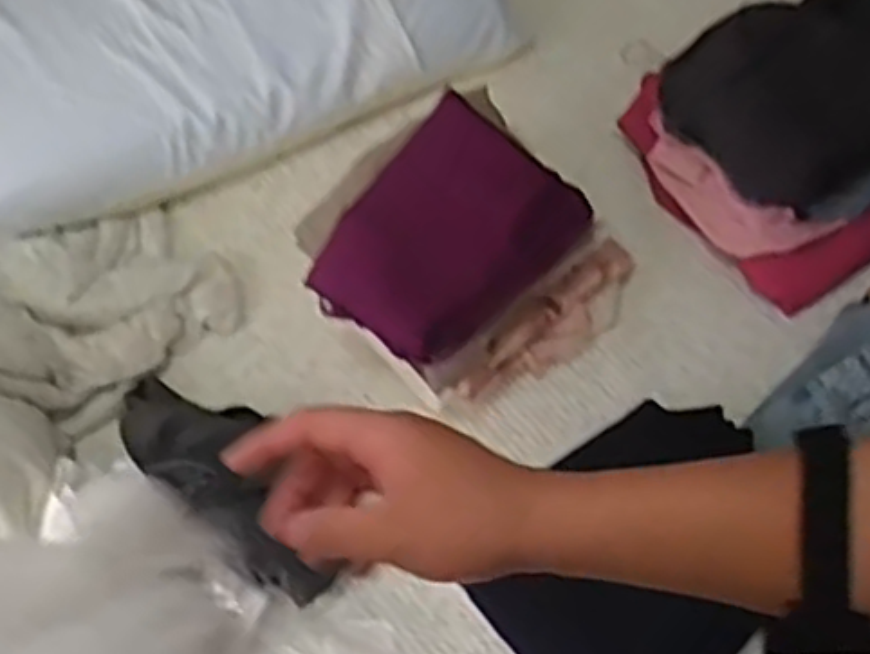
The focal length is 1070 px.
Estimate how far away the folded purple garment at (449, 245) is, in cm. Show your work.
Opposite edges: (531, 154), (374, 336)
Actual span ≈ 23.0 cm
Span in the image = √((531 - 374)² + (336 - 154)²) = 240 px
Distance = focal length × actual span / span in the image = 1070 × 23.0 / 240 = 102.5 cm
